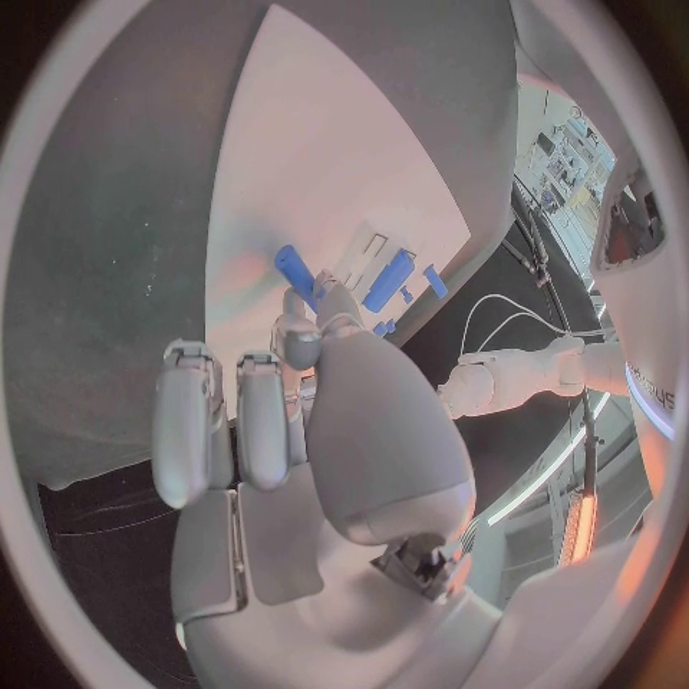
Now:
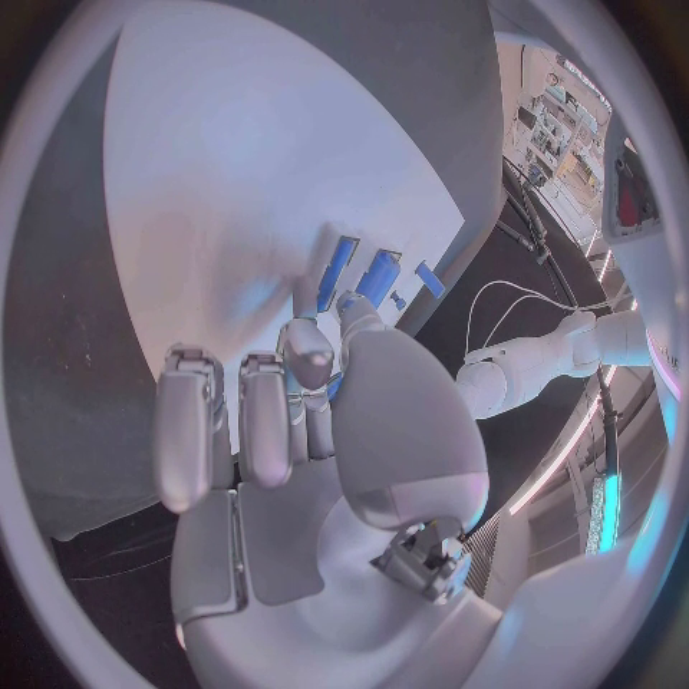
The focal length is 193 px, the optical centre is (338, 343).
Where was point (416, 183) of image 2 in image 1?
[434, 199]
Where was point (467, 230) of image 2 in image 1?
[473, 244]
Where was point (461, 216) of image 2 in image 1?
[468, 230]
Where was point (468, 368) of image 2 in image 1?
[461, 368]
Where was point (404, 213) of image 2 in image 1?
[421, 222]
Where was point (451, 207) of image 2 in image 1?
[460, 221]
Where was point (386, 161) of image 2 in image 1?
[414, 181]
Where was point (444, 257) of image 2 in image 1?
[450, 264]
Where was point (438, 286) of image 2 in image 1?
[442, 289]
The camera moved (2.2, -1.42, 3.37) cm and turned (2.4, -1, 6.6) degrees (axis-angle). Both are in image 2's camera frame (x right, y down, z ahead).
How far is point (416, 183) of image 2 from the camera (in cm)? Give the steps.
Same point in image 1: (434, 199)
Lens distortion: too large to triangulate
Estimated depth ~ 13.4 cm
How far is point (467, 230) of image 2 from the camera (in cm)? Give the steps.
Same point in image 1: (473, 244)
Lens distortion: too large to triangulate
Estimated depth ~ 30.2 cm
